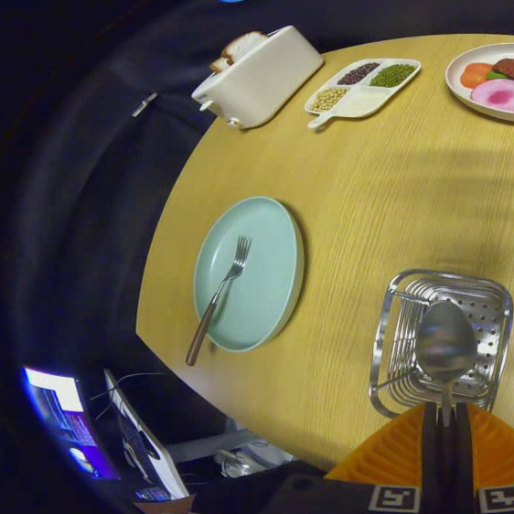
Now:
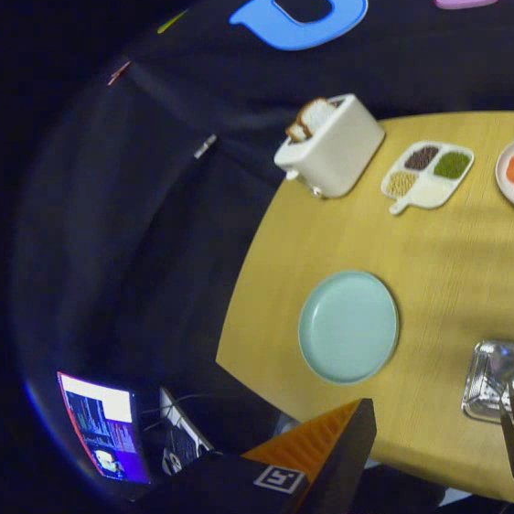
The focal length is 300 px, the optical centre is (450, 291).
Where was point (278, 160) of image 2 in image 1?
[195, 94]
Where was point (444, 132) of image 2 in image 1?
[390, 52]
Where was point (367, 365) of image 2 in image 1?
[265, 323]
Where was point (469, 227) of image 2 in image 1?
[407, 135]
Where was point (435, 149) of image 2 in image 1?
[376, 64]
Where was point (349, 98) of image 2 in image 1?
[285, 29]
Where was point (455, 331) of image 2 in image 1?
[379, 267]
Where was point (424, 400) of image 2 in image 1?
[339, 373]
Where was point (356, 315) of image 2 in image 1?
[255, 258]
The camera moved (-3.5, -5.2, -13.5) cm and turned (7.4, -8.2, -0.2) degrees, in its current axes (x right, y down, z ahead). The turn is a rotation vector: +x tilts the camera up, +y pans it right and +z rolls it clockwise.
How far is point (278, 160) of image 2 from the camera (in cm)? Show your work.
Same point in image 1: (195, 94)
Lens distortion: too large to triangulate
Depth by eye: about 46.6 cm
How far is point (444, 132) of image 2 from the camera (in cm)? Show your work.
Same point in image 1: (390, 52)
Lens distortion: too large to triangulate
Depth by eye: about 56.5 cm
